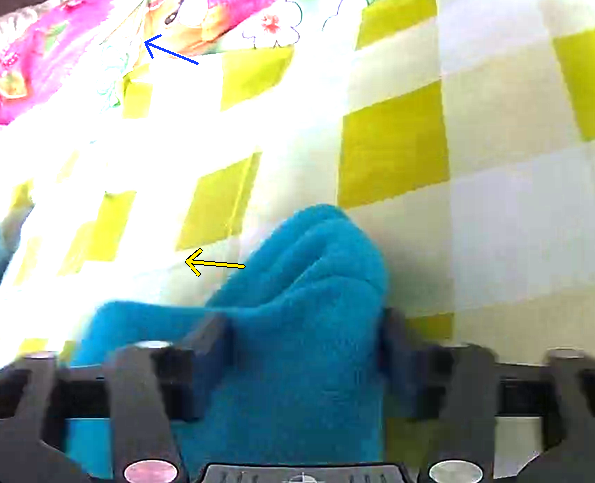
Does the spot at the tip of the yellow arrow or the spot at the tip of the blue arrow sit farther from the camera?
spot at the tip of the blue arrow

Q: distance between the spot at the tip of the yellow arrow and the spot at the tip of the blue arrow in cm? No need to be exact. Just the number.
32

